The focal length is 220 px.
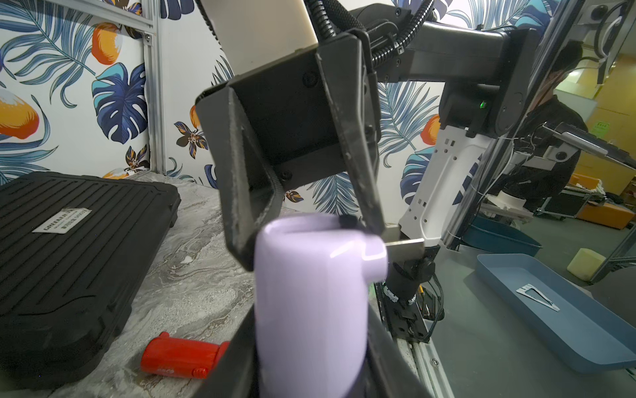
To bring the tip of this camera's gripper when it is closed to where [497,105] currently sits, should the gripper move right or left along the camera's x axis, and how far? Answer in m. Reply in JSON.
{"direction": "right", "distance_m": 0.256}

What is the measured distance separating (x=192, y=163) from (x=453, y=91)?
0.808 metres

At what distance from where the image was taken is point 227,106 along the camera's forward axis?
3.96 inches

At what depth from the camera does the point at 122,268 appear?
0.307 metres

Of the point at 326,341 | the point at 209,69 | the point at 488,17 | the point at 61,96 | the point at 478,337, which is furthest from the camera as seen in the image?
the point at 209,69

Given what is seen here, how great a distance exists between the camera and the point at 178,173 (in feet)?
2.727

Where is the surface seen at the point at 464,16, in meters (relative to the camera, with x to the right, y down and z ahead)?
(0.373, -0.396, 0.547)

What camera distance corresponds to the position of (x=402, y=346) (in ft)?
1.283

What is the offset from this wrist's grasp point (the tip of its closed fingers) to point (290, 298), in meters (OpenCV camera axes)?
(-0.007, -0.022, -0.035)

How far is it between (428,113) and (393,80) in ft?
1.568

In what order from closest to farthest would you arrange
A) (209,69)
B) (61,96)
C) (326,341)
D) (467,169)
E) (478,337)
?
1. (326,341)
2. (467,169)
3. (478,337)
4. (61,96)
5. (209,69)

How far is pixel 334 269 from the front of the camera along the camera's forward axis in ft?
0.200

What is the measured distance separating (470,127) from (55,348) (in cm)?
56.4

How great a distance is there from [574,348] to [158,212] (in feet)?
2.681

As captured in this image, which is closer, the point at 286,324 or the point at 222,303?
the point at 286,324

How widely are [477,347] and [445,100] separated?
1.409ft

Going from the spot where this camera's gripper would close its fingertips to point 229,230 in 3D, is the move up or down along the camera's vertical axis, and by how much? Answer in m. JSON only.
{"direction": "up", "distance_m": 0.038}

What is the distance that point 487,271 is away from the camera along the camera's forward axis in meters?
0.587

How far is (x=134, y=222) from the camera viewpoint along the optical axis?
0.384 meters

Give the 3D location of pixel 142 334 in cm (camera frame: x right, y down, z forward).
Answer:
(-24.1, 19.4, 31.4)

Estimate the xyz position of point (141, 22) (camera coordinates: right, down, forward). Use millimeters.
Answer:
(-451, -407, 582)

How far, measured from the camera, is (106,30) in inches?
20.78

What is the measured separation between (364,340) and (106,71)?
79.3 cm

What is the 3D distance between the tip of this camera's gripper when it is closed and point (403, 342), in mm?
400

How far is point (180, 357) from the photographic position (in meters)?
0.277

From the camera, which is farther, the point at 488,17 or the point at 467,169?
the point at 488,17

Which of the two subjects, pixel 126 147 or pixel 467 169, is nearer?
pixel 467 169
